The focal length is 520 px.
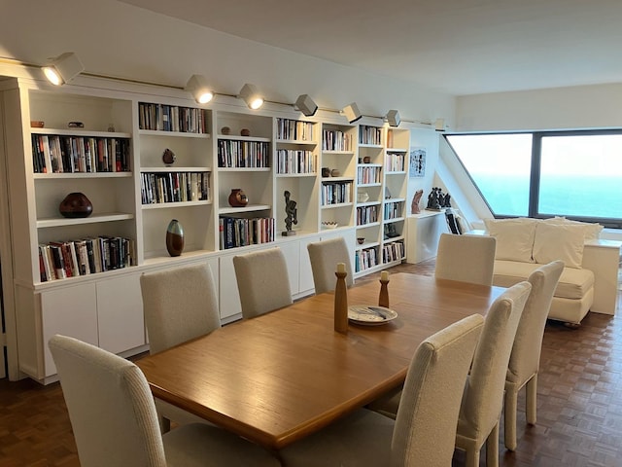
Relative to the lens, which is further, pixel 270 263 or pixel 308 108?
pixel 308 108

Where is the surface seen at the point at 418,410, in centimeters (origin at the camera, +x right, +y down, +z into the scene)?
(33, 54, 161)

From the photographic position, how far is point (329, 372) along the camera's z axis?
6.55 feet

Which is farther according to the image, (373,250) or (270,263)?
(373,250)

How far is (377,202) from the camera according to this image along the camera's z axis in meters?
6.76

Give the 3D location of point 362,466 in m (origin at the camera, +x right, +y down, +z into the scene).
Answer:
(0.18, 0.81, 1.82)

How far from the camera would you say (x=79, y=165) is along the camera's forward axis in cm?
352

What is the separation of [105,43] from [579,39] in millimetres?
3885

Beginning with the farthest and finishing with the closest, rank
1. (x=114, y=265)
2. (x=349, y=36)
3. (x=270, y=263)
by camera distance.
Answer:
(x=349, y=36)
(x=114, y=265)
(x=270, y=263)

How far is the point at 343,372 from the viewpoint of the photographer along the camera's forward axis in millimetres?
1996

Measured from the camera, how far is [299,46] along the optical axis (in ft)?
16.0

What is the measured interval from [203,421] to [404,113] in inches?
226

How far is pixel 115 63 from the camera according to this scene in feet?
12.1

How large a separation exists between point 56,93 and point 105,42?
0.50m

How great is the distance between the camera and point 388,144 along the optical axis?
6.95 m

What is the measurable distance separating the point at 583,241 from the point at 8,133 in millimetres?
4993

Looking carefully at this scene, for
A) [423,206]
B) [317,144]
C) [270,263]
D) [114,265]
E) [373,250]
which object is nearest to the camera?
[270,263]

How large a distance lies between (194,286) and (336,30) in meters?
2.67

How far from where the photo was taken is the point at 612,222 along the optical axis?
25.3ft

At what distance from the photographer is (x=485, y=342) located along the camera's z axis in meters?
2.08

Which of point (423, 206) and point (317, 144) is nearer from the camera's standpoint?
point (317, 144)

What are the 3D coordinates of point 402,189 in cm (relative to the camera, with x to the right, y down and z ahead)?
(130, -63, 741)

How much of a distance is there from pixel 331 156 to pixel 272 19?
245 centimetres
